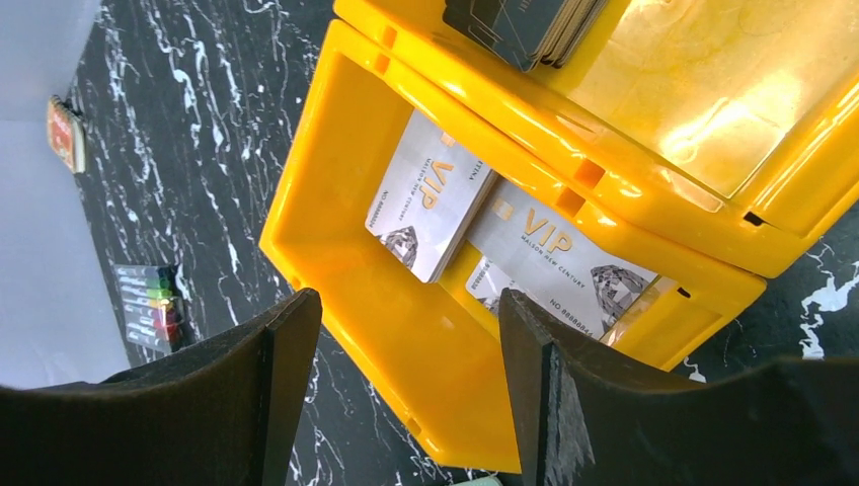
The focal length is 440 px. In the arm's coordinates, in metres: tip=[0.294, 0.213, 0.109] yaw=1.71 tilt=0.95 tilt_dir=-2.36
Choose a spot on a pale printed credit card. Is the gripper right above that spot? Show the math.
Pale printed credit card: pixel (437, 176)
Going straight down, the gripper lands at: (529, 259)
Error right in the image ≈ -0.042 m
Error up in the image ≈ 0.041 m
Image right, in the arm's axes = (cos(yaw), sin(yaw)) = (cos(1.71), sin(1.71)) = (-0.139, 0.990)
Image up, in the arm's axes = (-sin(yaw), cos(yaw)) = (-0.990, -0.139)
Move = error right × image right + error up × image up = -0.042 × (-0.139, 0.990) + 0.041 × (-0.990, -0.139) = (-0.035, -0.047) m
New position = tip + move = (0.294, 0.213) + (-0.035, -0.047) = (0.259, 0.166) m
Distance to move = √((-0.035)² + (-0.047)²) = 0.059 m
Lined up (within 0.02 m)? 0.059 ≥ 0.02, so no
